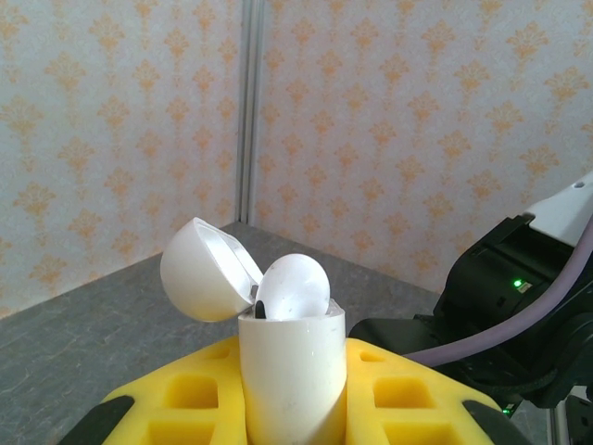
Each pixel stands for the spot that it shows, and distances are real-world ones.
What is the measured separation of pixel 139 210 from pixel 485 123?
677 millimetres

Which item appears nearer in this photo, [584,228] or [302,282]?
[302,282]

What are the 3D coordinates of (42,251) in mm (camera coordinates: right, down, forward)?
(-407, 46, 589)

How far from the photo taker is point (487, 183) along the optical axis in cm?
67.4

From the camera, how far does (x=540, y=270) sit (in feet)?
0.668

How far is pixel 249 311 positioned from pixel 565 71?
71.9 cm

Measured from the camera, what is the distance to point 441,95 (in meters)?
0.676

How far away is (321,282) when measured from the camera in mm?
73

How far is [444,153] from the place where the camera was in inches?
27.59

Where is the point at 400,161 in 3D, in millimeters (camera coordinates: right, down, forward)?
(224, -127, 749)

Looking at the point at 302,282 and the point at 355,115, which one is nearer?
the point at 302,282

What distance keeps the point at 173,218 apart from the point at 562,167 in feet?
2.468

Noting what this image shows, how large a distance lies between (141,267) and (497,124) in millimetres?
710

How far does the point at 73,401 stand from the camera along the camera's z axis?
1.376ft

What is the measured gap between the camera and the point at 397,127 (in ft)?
2.406

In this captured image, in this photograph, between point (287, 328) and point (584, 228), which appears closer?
point (287, 328)

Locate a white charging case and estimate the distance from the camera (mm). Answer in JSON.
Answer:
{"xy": [293, 371], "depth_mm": 62}

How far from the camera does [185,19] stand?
2.281ft
